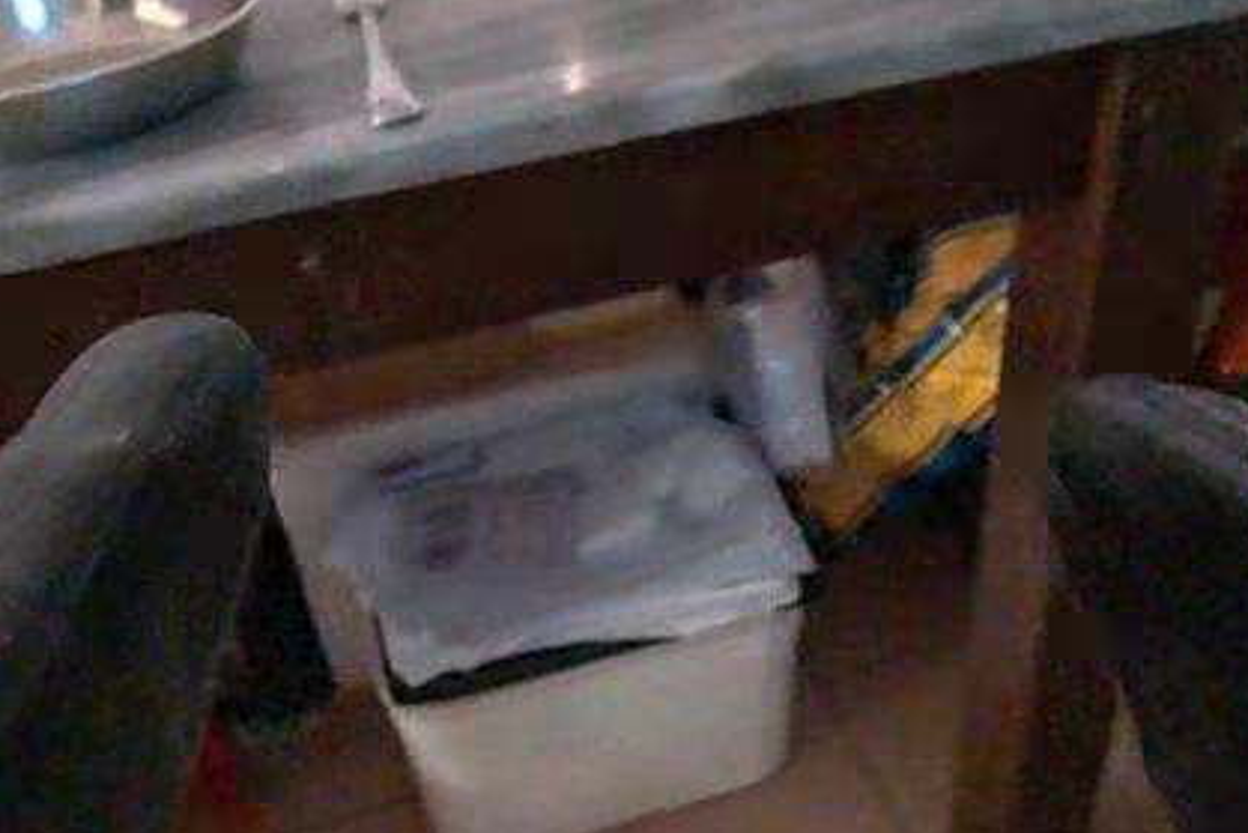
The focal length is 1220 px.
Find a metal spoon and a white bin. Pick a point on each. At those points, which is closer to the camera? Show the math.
Metal spoon: at (362, 4), depth ≈ 52.7 cm
White bin: at (532, 765), depth ≈ 93.2 cm
Compare the depths: 52.7 < 93.2
Closer to the camera: metal spoon
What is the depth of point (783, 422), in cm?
98.6
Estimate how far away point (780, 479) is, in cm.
101.9
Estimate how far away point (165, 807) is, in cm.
7.9
